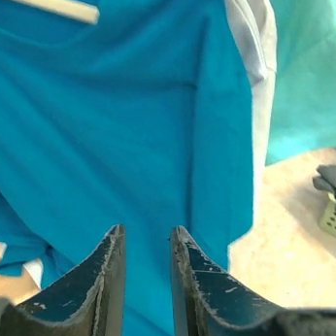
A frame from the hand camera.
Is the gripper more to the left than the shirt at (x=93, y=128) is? no
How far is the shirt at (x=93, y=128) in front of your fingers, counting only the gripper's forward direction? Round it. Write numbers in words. sixteen centimetres
